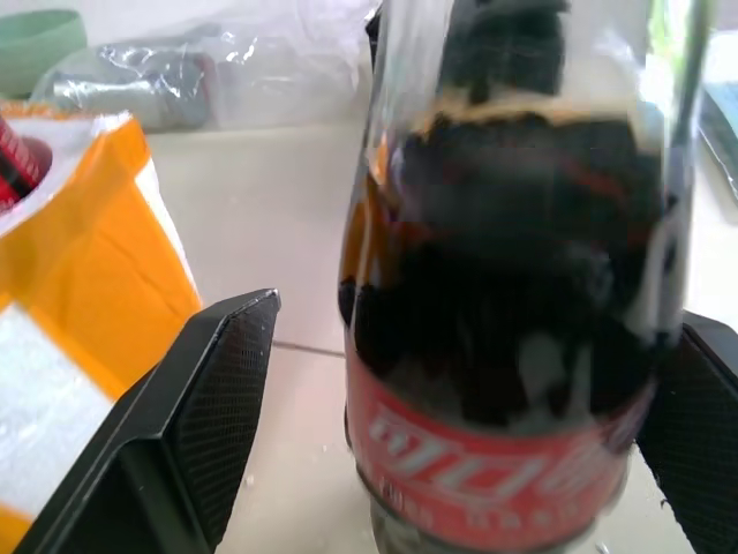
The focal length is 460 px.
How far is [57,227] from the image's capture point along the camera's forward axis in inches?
4.42

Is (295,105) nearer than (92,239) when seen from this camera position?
No

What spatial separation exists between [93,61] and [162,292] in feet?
1.076

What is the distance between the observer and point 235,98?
336mm

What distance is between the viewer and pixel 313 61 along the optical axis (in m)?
0.334

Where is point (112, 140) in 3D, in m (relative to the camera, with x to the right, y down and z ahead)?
(-0.073, -0.039, 0.130)

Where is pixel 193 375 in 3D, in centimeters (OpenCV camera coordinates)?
(-2.4, 1.4, 6.2)

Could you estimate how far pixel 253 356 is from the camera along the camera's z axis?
0.269 ft

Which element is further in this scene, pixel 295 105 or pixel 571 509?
pixel 295 105

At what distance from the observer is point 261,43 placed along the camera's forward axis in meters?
0.345

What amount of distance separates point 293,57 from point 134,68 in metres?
0.131

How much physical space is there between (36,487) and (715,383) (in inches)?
5.85

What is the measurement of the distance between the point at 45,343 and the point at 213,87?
10.95 inches

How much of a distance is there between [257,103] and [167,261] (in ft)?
0.725

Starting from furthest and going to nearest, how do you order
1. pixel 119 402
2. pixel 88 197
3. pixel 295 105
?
pixel 295 105
pixel 88 197
pixel 119 402

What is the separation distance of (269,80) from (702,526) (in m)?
0.341

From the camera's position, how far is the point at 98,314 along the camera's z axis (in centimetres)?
12.5

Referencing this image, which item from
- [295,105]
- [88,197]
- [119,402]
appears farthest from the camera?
[295,105]

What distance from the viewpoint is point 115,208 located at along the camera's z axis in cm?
13.0

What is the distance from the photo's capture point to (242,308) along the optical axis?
0.080 meters

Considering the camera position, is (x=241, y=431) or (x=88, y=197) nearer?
(x=241, y=431)

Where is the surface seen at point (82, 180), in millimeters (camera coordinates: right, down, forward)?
(-75, -25, 120)

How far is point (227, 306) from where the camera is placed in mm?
80
